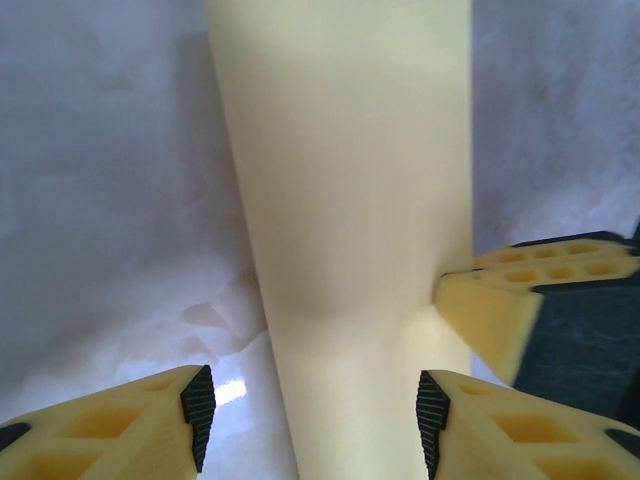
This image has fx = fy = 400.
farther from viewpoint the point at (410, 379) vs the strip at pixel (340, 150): The point at (410, 379).
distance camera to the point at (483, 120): 20.1 cm.
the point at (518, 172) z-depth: 22.5 cm.
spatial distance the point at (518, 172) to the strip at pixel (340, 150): 15.3 cm.
